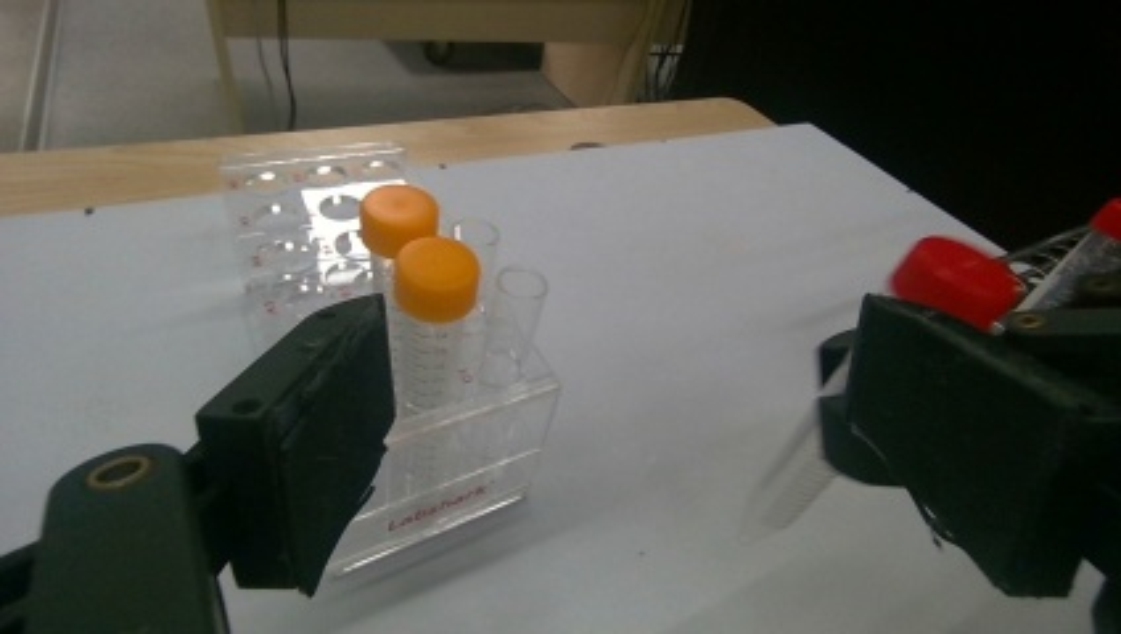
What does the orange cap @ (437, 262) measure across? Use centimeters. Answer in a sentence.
The width of the orange cap @ (437, 262) is 1.9 centimeters.
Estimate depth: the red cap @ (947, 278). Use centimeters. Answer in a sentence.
From the lens, the red cap @ (947, 278) is about 11.4 centimeters away.
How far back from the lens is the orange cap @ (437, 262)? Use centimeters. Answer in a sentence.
Relative to the camera, the orange cap @ (437, 262) sits at a depth of 14.0 centimeters.
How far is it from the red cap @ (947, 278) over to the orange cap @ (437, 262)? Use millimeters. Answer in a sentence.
The actual distance between the red cap @ (947, 278) and the orange cap @ (437, 262) is close to 110 millimeters.
